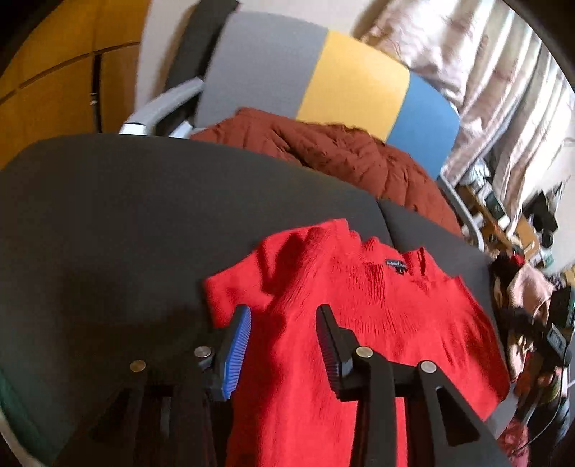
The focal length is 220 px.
camera-to-dark table seen at x=107, y=215 distance	191 millimetres
depth of the point at x=384, y=240	321 millimetres
distance from camera to the red sweater seen at x=359, y=323	187 millimetres
the point at x=300, y=198 depth (from camera)	309 millimetres
the point at x=113, y=308 distance from lens	146 millimetres
the point at x=266, y=316 depth	164 millimetres
deeper object, the point at x=217, y=176 vs the point at x=129, y=333	the point at x=217, y=176
